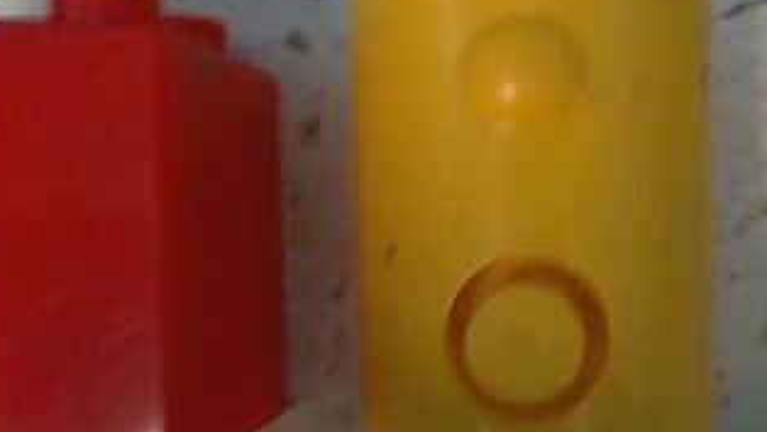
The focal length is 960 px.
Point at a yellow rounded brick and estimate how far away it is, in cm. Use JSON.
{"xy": [528, 69], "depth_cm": 7.5}
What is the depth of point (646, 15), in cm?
7.7
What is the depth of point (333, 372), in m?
0.108
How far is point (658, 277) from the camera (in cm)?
8.0
